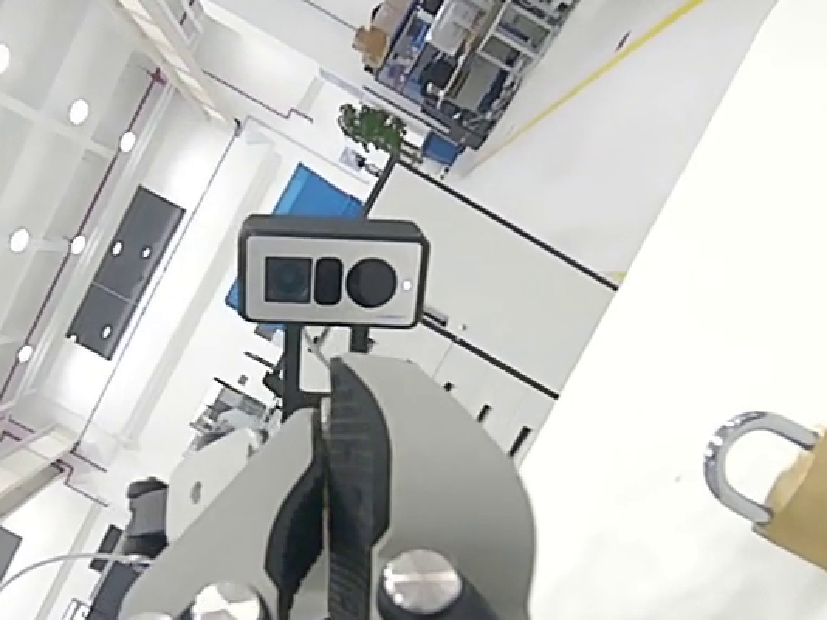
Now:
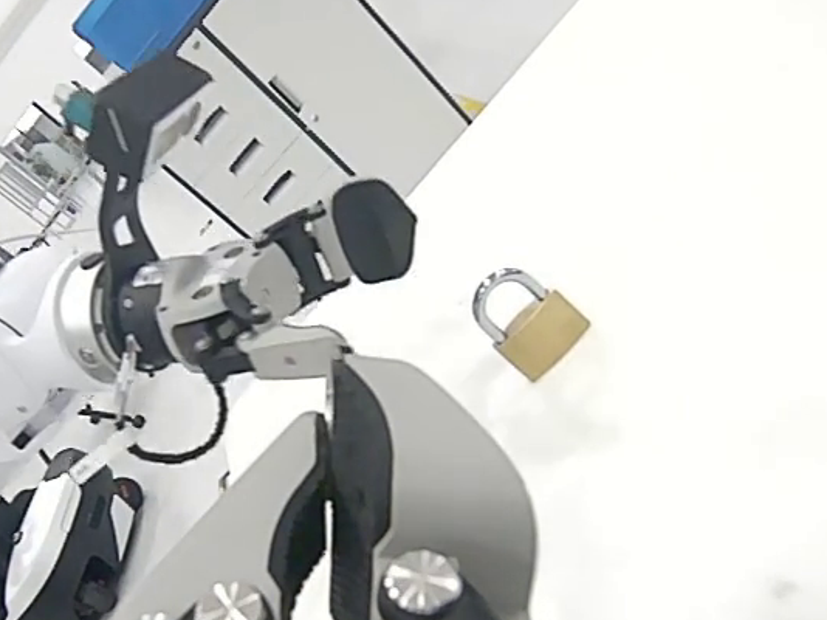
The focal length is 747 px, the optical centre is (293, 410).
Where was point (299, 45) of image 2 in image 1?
[442, 266]
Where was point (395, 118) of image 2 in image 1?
[544, 306]
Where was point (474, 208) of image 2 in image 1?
[667, 360]
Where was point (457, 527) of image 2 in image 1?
moved
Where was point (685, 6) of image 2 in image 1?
out of view
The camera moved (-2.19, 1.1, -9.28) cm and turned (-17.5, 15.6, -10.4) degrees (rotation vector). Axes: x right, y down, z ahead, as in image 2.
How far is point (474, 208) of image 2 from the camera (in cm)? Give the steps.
Match in image 1: (667, 360)
Lens distortion: small
Without the rotation = (667, 360) rotated by (17.5, -15.6, 10.4) degrees = (474, 185)
Disparity in y = 185 - 208 = -23 px
Pixels from centre = 185 - 410 = -225 px
Depth = (focal length · move down - pixels from centre · move ahead) / disparity = (747 · 1.1 - (-225) · (-9.28)) / (-23) = (821.7 - 2088) / (-23) = -1266.3 / (-23) = 55.1 cm
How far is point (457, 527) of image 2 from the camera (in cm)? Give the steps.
Match in image 1: it moved, so can't triangulate
Depth ≈ 9.1 cm
